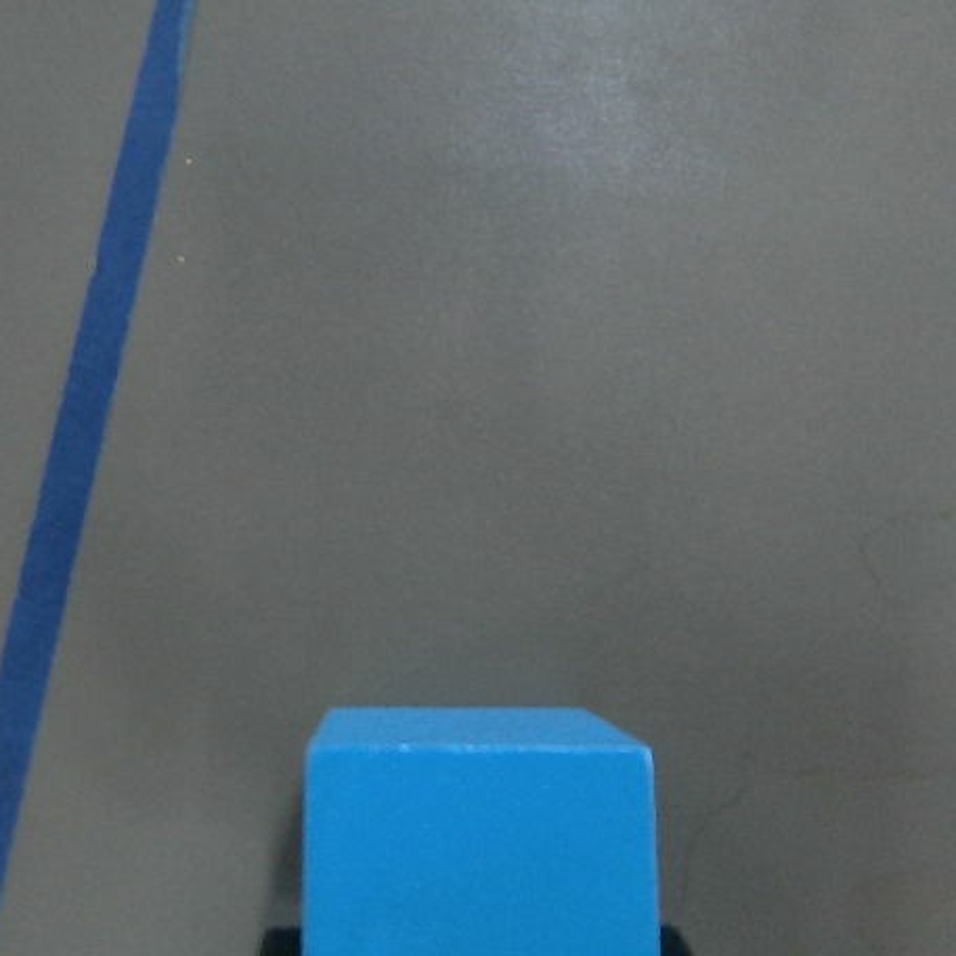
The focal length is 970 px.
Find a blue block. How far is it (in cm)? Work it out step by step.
Location: (476, 831)
Edge pixels: (307, 832), (653, 832)
Span in the image = 653 - 307 = 346 px
Real span: about 4.9 cm
Distance from the camera = focal length * real span / span in the image = 970 * 4.9 / 346 = 13.7 cm
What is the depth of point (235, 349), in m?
0.20
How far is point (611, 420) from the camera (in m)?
0.19
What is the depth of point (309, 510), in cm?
19.0
